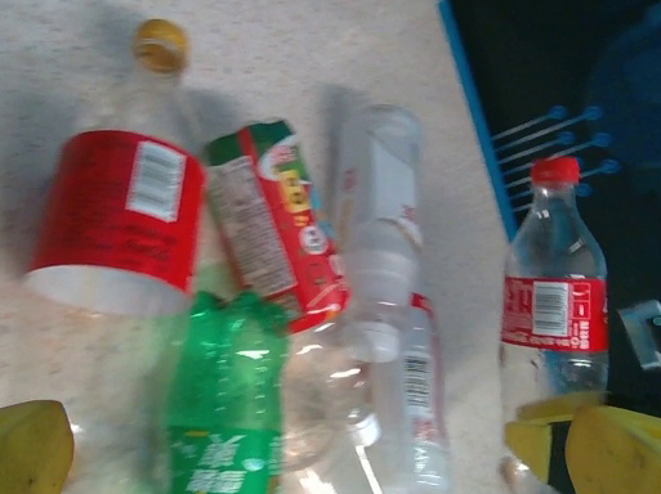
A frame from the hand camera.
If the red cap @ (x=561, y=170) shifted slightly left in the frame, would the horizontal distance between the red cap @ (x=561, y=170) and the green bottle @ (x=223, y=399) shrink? Yes
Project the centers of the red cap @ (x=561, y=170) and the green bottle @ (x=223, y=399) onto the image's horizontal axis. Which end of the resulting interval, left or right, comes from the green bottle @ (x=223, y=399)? Left
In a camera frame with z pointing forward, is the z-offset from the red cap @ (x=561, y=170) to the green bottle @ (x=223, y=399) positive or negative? Negative
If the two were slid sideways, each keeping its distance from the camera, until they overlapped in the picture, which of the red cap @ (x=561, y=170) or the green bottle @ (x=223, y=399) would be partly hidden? The red cap
